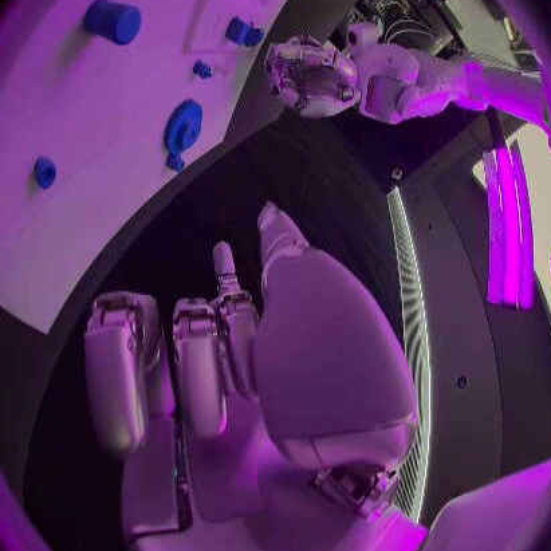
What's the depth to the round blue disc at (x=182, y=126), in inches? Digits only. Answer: 6.8
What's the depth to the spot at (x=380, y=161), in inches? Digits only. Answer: 86.0
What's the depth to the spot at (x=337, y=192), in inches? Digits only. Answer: 57.1
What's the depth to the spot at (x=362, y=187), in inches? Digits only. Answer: 73.0
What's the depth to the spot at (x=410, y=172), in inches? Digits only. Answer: 81.0
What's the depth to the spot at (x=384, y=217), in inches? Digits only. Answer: 75.7
